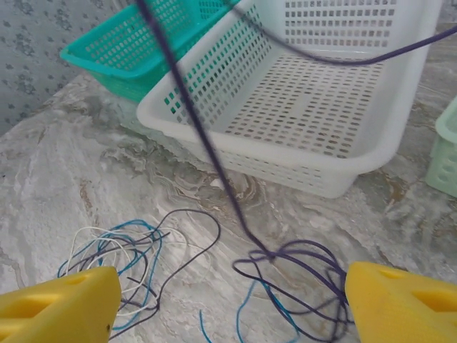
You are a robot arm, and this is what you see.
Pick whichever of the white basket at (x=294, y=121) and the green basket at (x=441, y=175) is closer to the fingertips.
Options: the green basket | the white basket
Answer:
the green basket
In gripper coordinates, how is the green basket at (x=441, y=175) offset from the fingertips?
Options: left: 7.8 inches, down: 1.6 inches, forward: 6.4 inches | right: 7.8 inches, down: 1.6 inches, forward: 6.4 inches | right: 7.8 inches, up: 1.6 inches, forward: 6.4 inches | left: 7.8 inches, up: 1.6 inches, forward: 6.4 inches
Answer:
right: 7.8 inches, down: 1.6 inches, forward: 6.4 inches
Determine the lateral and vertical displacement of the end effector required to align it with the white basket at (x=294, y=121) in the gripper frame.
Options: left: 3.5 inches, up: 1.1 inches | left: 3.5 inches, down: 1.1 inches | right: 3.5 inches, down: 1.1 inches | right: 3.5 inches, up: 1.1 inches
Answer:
right: 3.5 inches, down: 1.1 inches
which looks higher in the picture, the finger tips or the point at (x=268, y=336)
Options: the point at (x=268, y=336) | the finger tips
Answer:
the finger tips
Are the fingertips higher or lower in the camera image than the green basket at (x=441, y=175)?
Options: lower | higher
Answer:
lower
